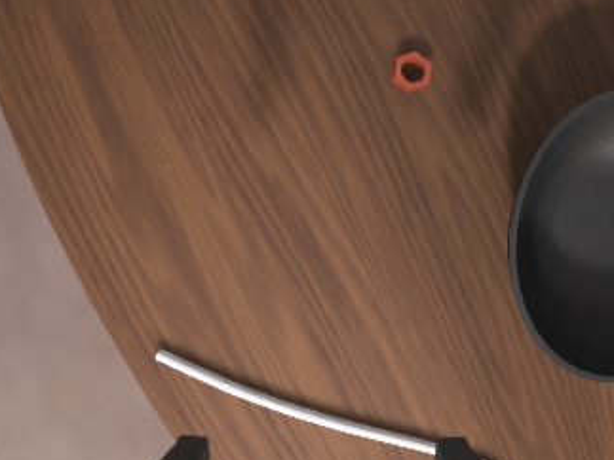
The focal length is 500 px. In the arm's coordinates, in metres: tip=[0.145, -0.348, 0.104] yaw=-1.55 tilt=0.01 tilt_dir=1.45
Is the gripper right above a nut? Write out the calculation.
Nut: pixel (421, 63)
Spot straight below the gripper: (325, 336)
Error right in the picture ≈ 0.042 m
Error up in the picture ≈ 0.130 m
Picture right, in the arm's axes = (cos(yaw), sin(yaw)) = (cos(-1.55), sin(-1.55)) = (0.021, -1.000)
Picture up, in the arm's axes = (-sin(yaw), cos(yaw)) = (1.000, 0.021)
Move = error right × picture right + error up × picture up = 0.042 × (0.021, -1.000) + 0.130 × (1.000, 0.021) = (0.131, -0.039) m
Goal = tip + move = (0.145, -0.348) + (0.131, -0.039) = (0.276, -0.387) m
Distance to move = √(0.131² + (-0.039)²) = 0.137 m
Lined up (within 0.02 m)? 0.137 ≥ 0.02, so no
